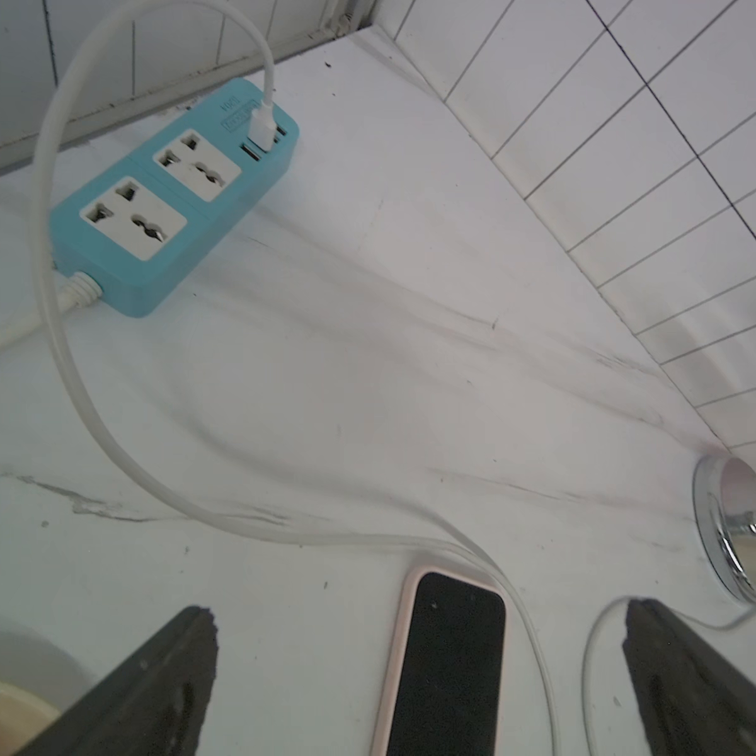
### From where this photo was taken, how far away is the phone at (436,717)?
22.8 cm.

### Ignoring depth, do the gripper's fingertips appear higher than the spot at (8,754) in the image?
Yes.

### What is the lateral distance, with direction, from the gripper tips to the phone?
1.9 cm to the right.

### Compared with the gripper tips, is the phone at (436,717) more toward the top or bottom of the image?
Bottom.

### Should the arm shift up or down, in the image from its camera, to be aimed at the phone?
Down.

